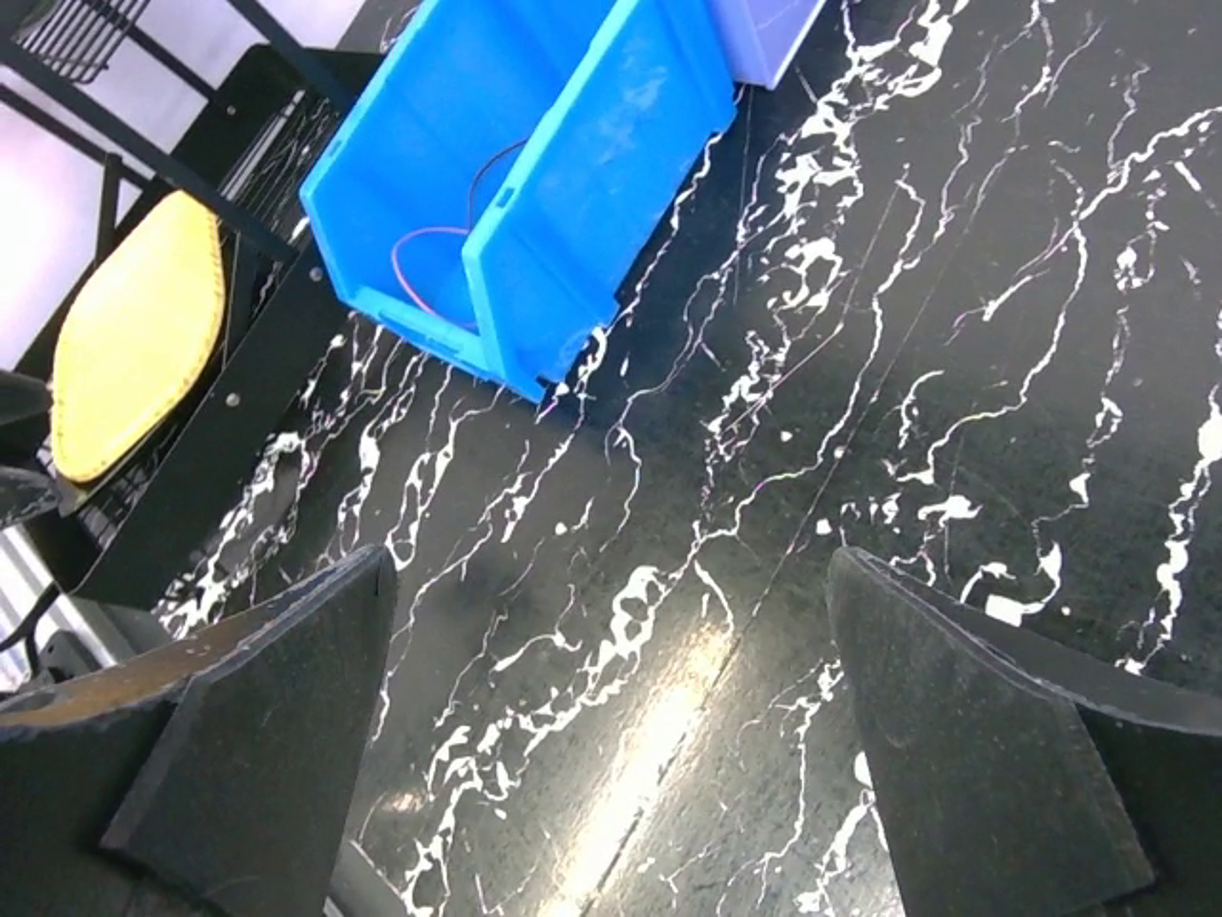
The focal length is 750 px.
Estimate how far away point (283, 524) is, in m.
0.491
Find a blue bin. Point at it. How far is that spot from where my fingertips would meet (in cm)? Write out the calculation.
Where the fingertips would meet: at (609, 564), depth ≈ 14.9 cm
Blue bin: at (613, 86), depth ≈ 35.6 cm
Forward = object depth − fingertip depth = 35.6 − 14.9 = 20.7 cm
Right of the fingertips ≈ 0.0 cm
Down from the fingertips ≈ -20.1 cm
Distance = √(forward² + right² + down²) = √(20.7² + 0.0² + (-20.1)²) = 28.9 cm
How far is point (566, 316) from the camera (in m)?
0.402
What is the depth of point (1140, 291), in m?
0.312
